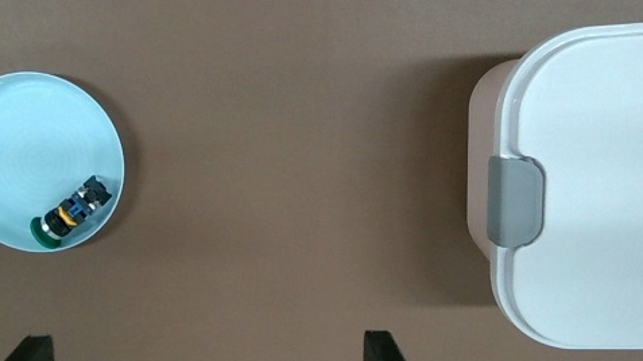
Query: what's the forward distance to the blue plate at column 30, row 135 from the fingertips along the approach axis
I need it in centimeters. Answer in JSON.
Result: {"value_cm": 37.8}
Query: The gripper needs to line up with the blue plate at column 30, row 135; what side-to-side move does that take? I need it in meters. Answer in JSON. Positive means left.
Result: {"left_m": 0.212}
